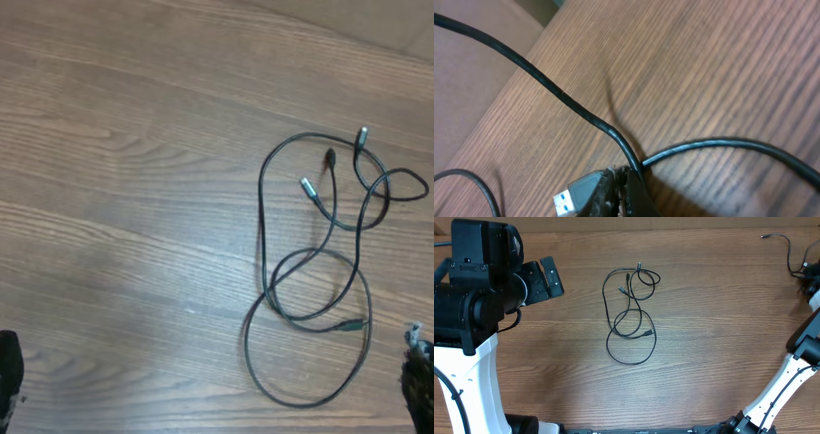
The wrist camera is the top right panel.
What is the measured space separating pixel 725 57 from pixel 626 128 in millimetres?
65

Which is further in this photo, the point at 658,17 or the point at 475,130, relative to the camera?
the point at 475,130

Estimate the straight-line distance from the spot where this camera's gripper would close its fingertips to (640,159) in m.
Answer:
0.013

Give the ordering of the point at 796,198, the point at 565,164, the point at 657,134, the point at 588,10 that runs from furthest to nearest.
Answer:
the point at 588,10 → the point at 565,164 → the point at 657,134 → the point at 796,198

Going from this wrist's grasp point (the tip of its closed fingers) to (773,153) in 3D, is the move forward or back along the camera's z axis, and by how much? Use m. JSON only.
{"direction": "back", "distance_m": 0.019}

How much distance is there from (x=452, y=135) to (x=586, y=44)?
18.4 cm

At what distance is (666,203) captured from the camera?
89mm

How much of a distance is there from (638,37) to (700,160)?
0.306 ft

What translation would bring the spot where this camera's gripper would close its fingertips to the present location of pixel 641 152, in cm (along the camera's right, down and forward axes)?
(0.9, -1.1, 0.8)

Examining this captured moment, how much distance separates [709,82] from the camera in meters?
0.100

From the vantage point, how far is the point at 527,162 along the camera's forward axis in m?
0.143

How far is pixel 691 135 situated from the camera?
9.4 cm

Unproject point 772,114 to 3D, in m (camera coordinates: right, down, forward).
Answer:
(0.062, 0.003, 0.081)

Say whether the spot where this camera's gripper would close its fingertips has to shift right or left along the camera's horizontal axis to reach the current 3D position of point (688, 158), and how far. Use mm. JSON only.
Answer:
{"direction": "right", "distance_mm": 29}

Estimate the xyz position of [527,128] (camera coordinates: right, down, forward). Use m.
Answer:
(-0.080, 0.017, 0.160)

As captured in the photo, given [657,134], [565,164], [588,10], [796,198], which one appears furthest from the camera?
[588,10]

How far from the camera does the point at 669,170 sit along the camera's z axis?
9.3 cm

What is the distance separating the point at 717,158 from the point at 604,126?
0.184 feet

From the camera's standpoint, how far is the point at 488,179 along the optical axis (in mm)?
158

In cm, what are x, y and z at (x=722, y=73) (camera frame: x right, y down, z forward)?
(4.9, -1.8, 9.9)

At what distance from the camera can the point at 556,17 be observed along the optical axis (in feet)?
0.705

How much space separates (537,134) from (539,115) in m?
0.017

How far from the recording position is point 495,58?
215mm

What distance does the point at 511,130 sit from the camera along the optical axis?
6.72 inches

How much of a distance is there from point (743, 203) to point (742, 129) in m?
0.030

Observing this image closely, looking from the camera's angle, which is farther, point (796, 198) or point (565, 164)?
point (565, 164)

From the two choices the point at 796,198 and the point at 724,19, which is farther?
the point at 724,19
